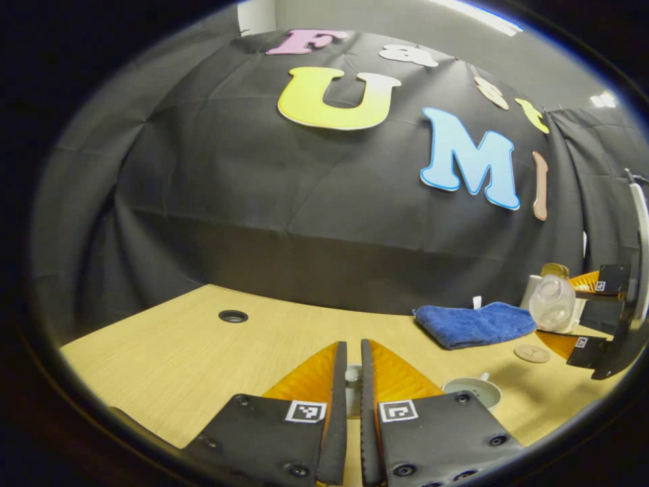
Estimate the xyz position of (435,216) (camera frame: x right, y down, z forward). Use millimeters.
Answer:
(287, -83, 504)

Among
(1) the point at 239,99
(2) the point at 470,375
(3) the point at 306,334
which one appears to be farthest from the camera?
(1) the point at 239,99

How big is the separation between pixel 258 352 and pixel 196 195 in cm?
45.8

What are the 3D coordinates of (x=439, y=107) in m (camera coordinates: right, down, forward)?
(0.356, -0.521, 0.503)

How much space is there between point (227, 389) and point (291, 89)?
29.93 inches

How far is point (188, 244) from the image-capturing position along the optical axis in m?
0.50

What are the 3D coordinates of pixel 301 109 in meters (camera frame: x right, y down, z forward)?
(-0.075, -0.416, 0.484)

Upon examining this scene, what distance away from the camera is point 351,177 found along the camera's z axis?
502 millimetres

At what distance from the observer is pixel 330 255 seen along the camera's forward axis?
505 mm

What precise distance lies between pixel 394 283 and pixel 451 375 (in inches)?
12.05

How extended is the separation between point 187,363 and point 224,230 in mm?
378

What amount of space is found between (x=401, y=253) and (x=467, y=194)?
287 millimetres

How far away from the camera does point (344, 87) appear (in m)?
0.50

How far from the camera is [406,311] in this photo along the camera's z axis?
20.22 inches

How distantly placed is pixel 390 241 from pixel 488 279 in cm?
35.8

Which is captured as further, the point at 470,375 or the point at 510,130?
the point at 510,130

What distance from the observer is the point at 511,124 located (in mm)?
496

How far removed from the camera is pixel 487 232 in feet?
1.65

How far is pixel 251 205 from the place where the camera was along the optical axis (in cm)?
49.6

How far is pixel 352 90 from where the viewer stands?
19.64 inches

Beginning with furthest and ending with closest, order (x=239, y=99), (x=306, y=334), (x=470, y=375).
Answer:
(x=239, y=99) → (x=306, y=334) → (x=470, y=375)

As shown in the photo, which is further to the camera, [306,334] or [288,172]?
[288,172]
